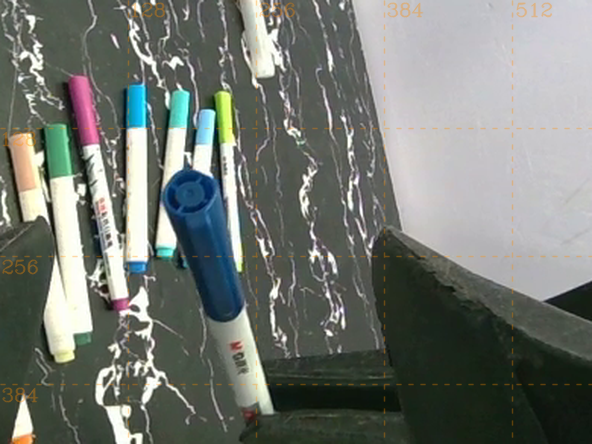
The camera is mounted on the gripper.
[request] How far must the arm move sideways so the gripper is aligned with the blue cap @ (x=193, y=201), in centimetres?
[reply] left 0.3 centimeters
